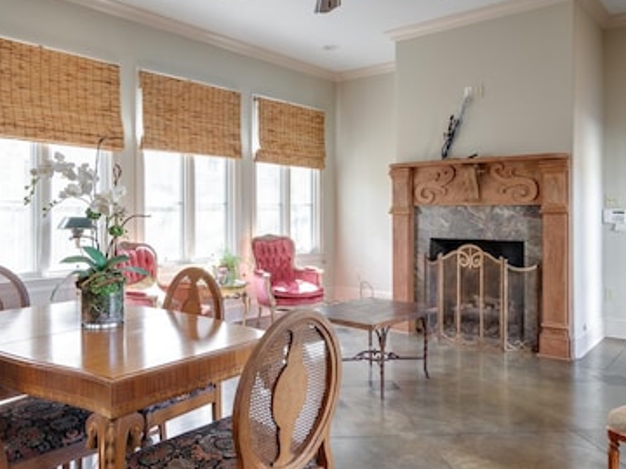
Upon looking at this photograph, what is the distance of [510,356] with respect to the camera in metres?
4.82

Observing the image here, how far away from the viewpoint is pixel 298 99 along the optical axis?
6684 millimetres

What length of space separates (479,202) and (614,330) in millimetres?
1857

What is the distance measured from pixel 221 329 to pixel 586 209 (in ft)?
13.2

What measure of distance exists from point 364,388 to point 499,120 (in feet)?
8.78

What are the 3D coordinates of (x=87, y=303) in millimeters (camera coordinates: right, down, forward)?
(-862, 261, 2077)

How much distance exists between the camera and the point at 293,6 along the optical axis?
4.78m

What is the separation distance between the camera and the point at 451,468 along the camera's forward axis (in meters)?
2.76

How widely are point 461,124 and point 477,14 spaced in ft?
3.21

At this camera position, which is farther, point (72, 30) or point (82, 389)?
point (72, 30)

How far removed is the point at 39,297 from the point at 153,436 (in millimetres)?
1901

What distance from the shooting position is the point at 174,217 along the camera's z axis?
5364 mm

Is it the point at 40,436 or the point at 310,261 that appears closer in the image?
the point at 40,436

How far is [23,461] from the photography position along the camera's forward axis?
1752 mm

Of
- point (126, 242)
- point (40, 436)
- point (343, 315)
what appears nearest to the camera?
point (40, 436)

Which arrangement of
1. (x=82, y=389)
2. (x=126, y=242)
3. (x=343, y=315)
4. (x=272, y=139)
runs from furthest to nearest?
(x=272, y=139) > (x=126, y=242) > (x=343, y=315) > (x=82, y=389)

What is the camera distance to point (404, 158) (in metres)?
5.62

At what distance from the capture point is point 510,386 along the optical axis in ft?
13.2

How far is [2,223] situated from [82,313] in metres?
2.41

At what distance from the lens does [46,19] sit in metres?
4.14

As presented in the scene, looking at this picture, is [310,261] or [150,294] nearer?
[150,294]

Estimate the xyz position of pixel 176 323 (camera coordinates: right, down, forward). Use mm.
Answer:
(-550, 356, 2210)

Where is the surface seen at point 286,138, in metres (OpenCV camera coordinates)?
(-0.33, -1.14, 6.47)
